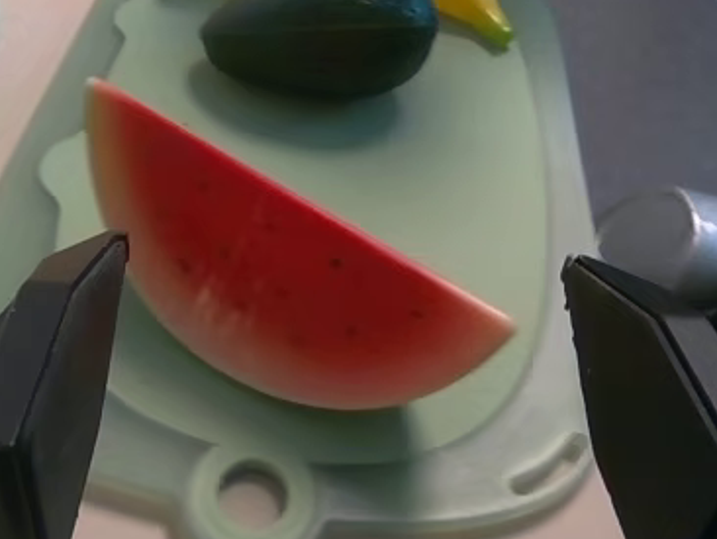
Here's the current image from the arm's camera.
The red watermelon wedge and the avocado differ in depth, and the closer of them is the red watermelon wedge.
